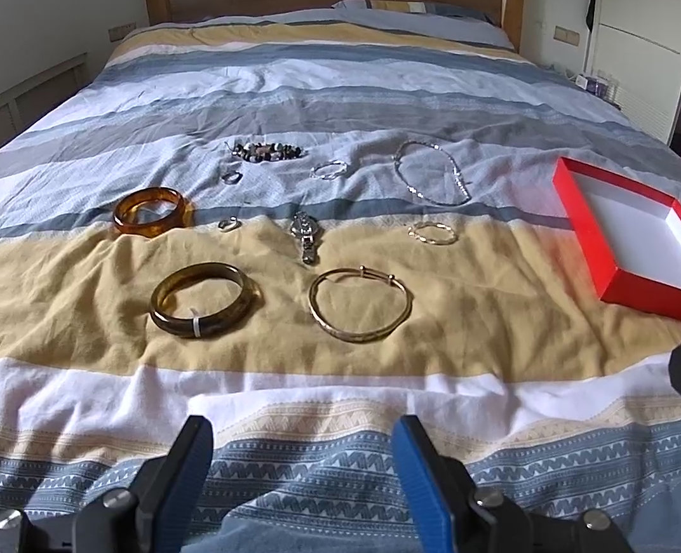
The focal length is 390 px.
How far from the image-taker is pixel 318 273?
0.949 ft

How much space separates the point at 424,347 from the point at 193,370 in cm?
14.3

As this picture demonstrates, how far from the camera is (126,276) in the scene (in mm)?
276

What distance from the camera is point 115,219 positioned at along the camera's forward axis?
1.094 ft

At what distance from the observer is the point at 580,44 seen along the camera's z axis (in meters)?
1.630

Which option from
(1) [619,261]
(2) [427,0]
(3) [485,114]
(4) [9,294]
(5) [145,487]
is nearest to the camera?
(5) [145,487]

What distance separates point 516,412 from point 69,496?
268mm

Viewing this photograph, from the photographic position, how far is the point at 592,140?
1.945 feet

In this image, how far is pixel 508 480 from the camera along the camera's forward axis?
0.150 m

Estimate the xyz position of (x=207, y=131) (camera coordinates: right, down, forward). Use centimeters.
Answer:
(-18.6, -21.4, 51.5)

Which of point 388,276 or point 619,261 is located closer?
point 388,276

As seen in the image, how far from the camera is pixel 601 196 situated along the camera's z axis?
0.423 meters

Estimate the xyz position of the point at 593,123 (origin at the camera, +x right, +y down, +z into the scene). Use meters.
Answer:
(0.568, -0.356, 0.693)

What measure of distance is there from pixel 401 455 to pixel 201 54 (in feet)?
4.567

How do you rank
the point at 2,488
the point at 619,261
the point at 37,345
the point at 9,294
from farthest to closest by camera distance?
the point at 619,261 > the point at 9,294 > the point at 37,345 > the point at 2,488

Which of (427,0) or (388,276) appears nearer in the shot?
(388,276)

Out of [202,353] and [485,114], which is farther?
[485,114]

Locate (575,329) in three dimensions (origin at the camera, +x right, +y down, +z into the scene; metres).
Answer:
(0.178, 0.034, 0.255)

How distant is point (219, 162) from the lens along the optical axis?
0.429 m

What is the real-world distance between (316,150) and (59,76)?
1915mm

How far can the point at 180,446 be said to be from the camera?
3.39 inches

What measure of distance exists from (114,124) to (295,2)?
1.397 meters

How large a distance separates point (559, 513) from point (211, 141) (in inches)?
21.01
